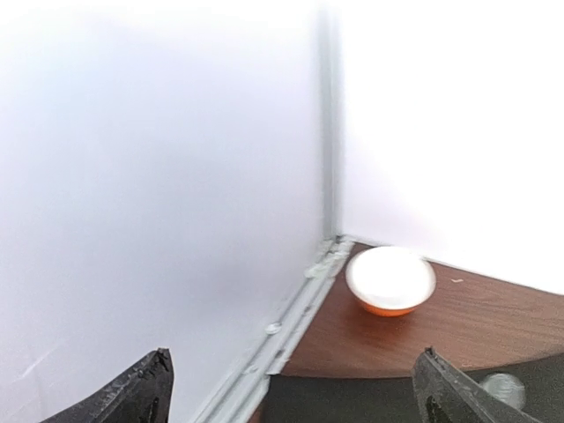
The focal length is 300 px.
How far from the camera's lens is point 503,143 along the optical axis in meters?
0.34

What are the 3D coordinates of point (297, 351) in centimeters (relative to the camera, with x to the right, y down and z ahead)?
(0.9, 17.4, 36.9)

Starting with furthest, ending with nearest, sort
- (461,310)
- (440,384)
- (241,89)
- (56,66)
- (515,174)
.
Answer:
(461,310) > (515,174) > (241,89) > (56,66) > (440,384)

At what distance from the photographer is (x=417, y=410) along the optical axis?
271 millimetres

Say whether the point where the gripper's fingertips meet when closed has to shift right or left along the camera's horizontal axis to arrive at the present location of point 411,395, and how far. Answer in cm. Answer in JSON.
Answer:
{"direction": "right", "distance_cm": 14.0}

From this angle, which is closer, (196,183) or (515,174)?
(196,183)

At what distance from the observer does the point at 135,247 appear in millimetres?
201

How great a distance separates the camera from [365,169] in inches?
18.88

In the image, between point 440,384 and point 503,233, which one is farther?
point 503,233

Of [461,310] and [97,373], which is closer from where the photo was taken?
[97,373]

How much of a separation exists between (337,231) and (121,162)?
1.483ft

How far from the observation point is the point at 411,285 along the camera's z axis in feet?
1.29

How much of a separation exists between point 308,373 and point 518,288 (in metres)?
0.38

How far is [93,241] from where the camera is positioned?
0.17 meters

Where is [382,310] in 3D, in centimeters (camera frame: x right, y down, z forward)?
(12.0, 11.7, 35.9)

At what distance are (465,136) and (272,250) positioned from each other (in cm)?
32.0

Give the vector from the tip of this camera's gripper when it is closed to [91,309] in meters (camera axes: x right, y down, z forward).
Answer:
(-0.142, 0.011, 0.077)

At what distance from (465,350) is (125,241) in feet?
1.38

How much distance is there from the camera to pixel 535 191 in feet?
1.11

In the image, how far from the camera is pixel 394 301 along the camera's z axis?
38.3 centimetres

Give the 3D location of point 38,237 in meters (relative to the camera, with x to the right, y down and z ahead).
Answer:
(-0.148, 0.010, 0.130)

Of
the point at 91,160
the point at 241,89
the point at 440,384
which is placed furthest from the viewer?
the point at 241,89

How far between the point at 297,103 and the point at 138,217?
250 mm

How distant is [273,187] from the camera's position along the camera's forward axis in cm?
35.9

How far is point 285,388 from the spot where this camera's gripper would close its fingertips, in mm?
249

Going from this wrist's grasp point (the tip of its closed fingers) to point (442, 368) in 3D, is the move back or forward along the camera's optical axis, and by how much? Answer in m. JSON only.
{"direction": "back", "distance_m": 0.019}

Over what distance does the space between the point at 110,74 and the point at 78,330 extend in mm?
173
